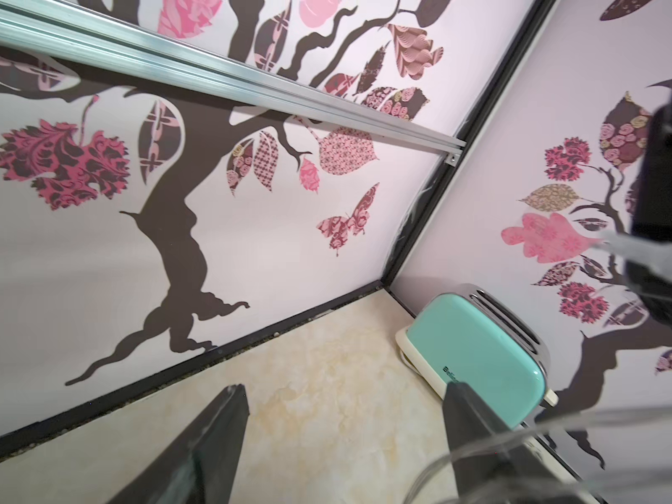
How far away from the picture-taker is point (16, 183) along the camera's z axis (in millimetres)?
235

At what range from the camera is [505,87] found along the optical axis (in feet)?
2.101

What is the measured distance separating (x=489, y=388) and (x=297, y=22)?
0.638 metres

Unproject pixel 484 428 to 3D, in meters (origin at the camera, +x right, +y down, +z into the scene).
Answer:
(0.038, 0.042, 0.073)

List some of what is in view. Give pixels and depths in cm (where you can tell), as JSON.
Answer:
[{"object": "mint toaster", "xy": [473, 349], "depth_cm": 56.2}, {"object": "strand", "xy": [591, 418]}]

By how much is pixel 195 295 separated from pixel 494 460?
1.512 feet

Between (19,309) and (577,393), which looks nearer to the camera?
(19,309)

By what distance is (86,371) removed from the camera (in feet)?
1.255

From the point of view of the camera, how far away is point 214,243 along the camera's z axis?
41.8 cm

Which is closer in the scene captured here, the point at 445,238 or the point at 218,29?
the point at 218,29

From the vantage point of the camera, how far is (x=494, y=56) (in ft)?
1.955

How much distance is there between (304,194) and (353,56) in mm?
207

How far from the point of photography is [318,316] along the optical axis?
694mm

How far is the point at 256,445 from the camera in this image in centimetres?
42.2

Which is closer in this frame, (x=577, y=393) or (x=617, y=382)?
(x=617, y=382)

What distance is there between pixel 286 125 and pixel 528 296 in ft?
2.174

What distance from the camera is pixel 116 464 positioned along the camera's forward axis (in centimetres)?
35.1

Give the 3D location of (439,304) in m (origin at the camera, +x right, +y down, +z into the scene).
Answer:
(0.225, 0.106, 0.611)
